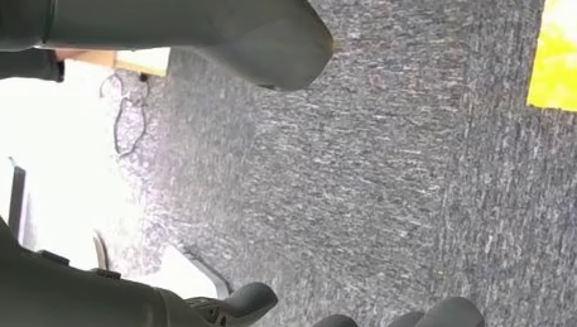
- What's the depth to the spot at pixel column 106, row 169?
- 201.6 centimeters.
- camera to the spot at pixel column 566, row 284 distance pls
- 62.9 centimeters.
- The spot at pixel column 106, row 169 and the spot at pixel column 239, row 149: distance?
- 91.6 centimeters.
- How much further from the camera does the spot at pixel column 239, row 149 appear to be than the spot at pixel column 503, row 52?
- 54.5 centimeters.
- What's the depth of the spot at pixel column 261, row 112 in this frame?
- 121.1 centimeters.
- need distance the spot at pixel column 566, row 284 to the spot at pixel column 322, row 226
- 47.1 centimeters.
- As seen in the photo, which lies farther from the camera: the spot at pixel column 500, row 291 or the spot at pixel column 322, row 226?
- The spot at pixel column 322, row 226.
